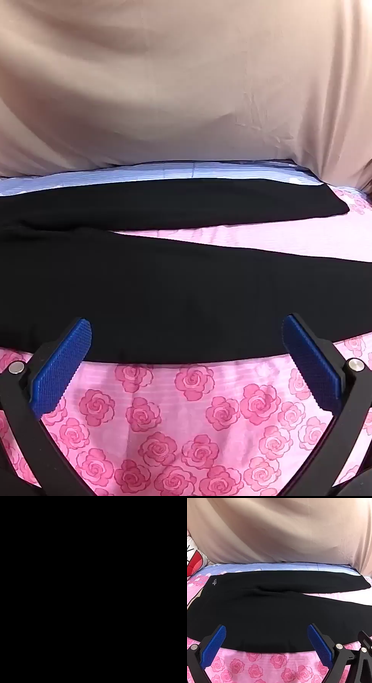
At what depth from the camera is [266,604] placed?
29.4cm

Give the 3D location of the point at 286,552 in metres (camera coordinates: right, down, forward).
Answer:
(0.039, -0.187, 0.483)

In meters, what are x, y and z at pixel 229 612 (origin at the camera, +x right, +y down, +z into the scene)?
(-0.144, 0.061, 0.263)

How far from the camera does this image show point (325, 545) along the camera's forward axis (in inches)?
16.39

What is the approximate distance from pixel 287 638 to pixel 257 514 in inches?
17.36

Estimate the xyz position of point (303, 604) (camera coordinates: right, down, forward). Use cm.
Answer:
(7.2, 4.2, 30.6)

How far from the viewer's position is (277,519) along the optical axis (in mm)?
337

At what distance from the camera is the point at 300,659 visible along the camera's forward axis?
0.181 metres

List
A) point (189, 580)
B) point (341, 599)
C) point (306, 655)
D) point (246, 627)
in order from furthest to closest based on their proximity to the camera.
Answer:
point (189, 580) > point (341, 599) > point (246, 627) > point (306, 655)

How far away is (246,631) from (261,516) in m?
0.412

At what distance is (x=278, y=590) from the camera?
34.1cm

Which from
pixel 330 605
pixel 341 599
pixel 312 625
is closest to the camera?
pixel 312 625

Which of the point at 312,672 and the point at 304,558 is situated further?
the point at 304,558

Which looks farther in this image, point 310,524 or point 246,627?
point 310,524

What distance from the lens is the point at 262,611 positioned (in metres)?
0.275

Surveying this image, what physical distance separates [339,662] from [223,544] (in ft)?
1.985

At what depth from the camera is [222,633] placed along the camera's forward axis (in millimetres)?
93

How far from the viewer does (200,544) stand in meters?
0.440

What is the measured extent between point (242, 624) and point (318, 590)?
0.290 metres

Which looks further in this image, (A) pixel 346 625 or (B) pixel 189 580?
(B) pixel 189 580

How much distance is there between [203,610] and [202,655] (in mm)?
276

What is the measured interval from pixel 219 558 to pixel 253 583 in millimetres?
377

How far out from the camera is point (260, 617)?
0.847 feet
